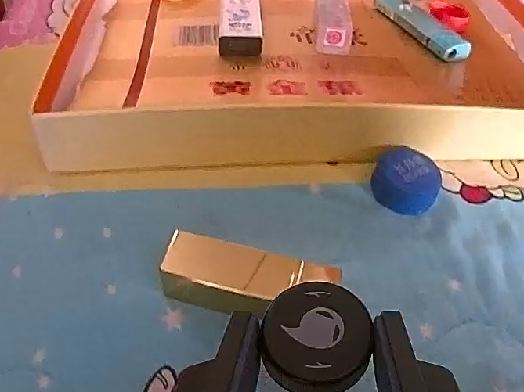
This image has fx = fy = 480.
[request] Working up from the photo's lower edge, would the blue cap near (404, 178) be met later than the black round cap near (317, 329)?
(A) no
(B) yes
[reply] (B)
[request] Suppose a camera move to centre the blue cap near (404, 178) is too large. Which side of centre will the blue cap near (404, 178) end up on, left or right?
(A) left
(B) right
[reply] (A)
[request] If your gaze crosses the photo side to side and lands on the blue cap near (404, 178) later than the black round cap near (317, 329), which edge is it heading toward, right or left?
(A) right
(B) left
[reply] (A)
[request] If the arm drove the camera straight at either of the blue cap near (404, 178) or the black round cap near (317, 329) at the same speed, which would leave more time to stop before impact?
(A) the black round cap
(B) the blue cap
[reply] (B)
